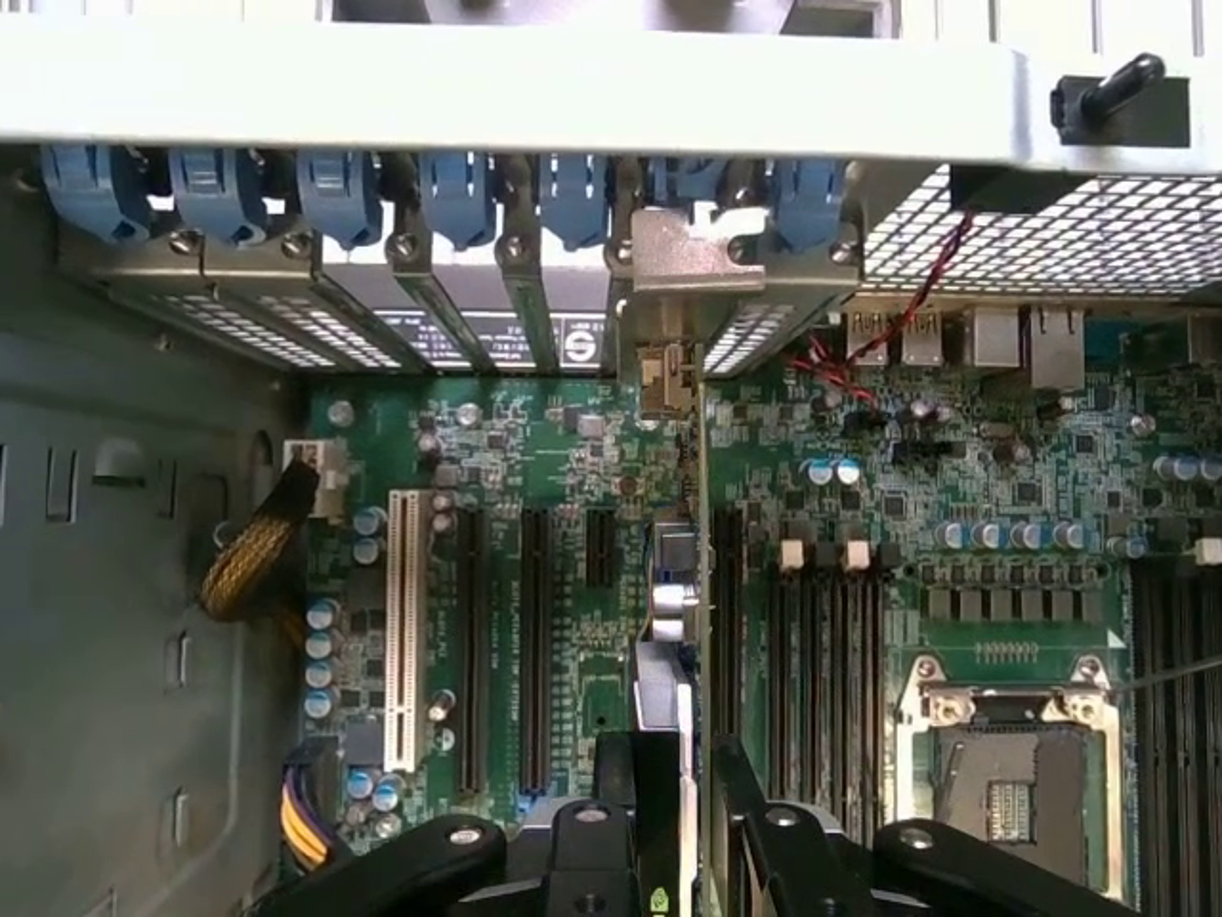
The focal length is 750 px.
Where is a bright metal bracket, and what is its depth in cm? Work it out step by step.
Location: (736, 268)
Opposite edges: (632, 251), (741, 251)
Apparent size = 741 − 632 = 109 px
True size ≈ 2.0 cm
Depth = focal length × true size ÷ apparent size = 750 × 2.0 ÷ 109 = 13.8 cm
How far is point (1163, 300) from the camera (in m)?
0.221
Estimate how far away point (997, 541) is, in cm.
24.2
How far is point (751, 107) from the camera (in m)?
0.099
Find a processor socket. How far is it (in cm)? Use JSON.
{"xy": [1012, 774], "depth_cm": 24.5}
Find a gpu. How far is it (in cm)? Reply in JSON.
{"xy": [665, 692], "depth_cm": 12.9}
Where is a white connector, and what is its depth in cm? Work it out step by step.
Location: (403, 621)
Opposite edges: (403, 772), (411, 490)
Apparent size = √((411 − 403)² + (772 − 490)²) = 282 px
True size ≈ 8.6 cm
Depth = focal length × true size ÷ apparent size = 750 × 8.6 ÷ 282 = 22.9 cm
